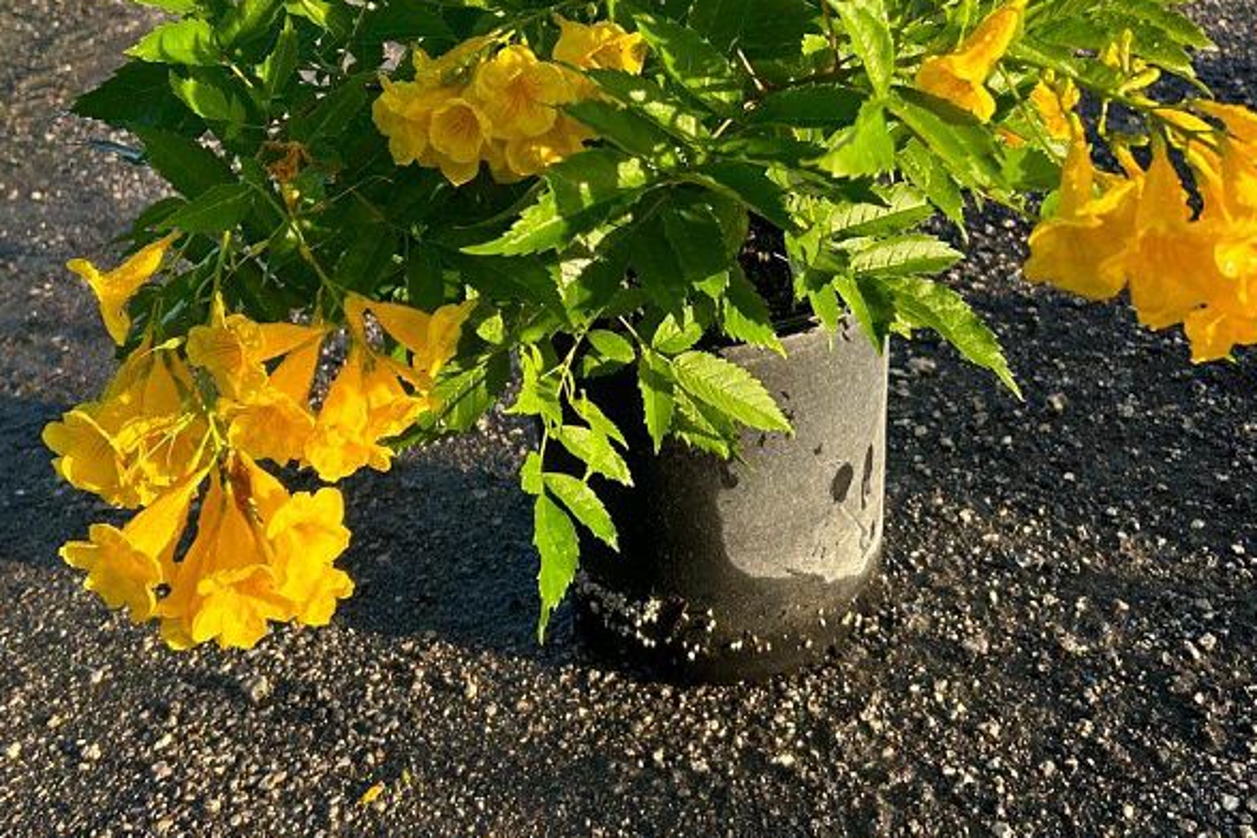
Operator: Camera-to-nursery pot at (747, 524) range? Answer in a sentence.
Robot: That's 121 cm.
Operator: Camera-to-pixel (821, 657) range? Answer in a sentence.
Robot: That's 129 cm.
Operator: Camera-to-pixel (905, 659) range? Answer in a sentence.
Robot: That's 129 cm.
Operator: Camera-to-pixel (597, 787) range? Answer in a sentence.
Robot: That's 119 cm.
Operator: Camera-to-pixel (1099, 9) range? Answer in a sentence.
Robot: That's 81 cm.
